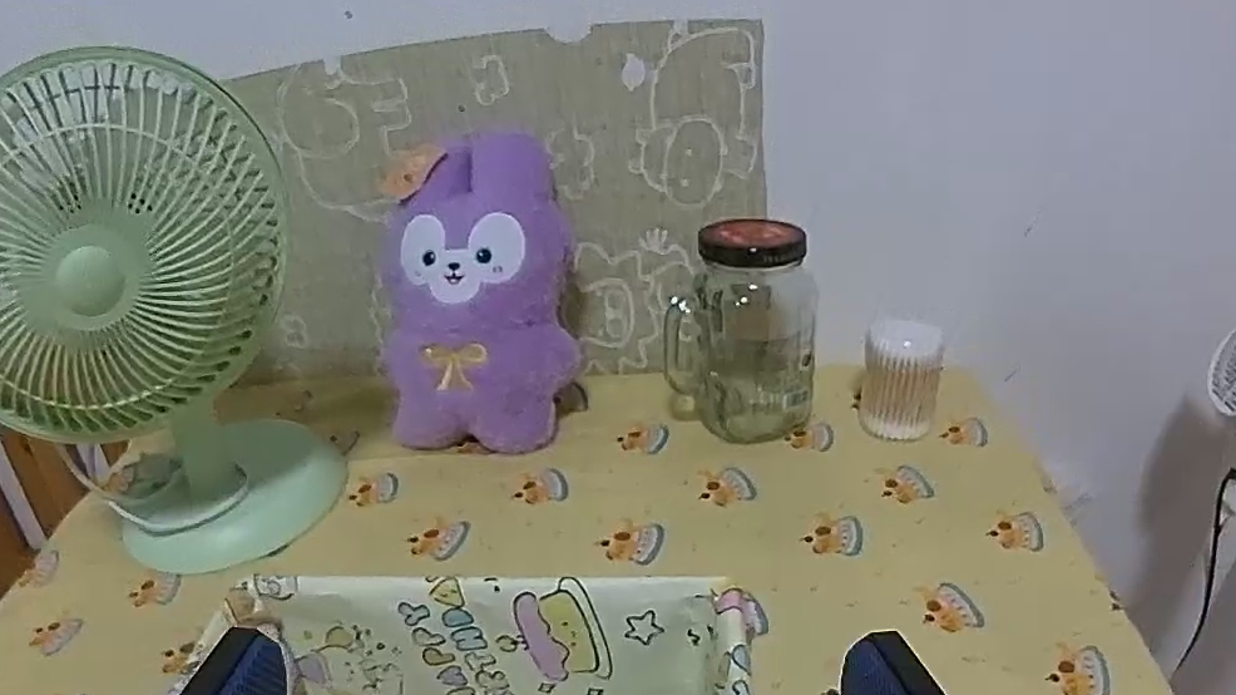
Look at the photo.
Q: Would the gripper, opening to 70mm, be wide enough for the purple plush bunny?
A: no
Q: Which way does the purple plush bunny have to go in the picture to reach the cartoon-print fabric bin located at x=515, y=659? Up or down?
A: down
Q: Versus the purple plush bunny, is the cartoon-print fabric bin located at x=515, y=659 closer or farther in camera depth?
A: closer
